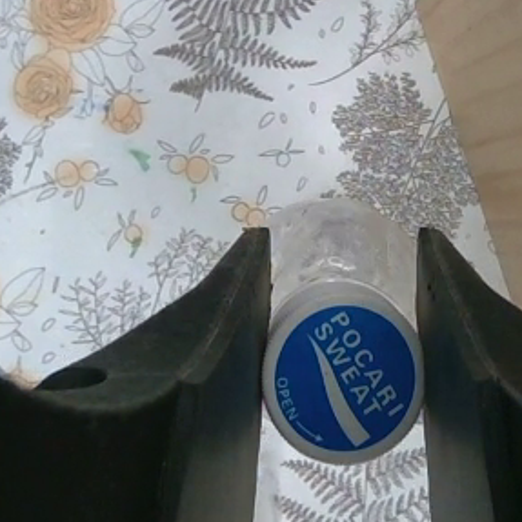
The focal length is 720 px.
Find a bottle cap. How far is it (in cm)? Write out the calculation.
Pixel: (344, 364)
Edges: (341, 281), (341, 462)
Size in pixels = 462 − 281 = 181 px
Real size ≈ 3.1 cm
Distance from the camera = focal length × real size ÷ size in pixels = 720 × 3.1 ÷ 181 = 12.3 cm
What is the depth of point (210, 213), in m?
0.35
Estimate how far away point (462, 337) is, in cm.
9.1
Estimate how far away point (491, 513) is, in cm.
7.1
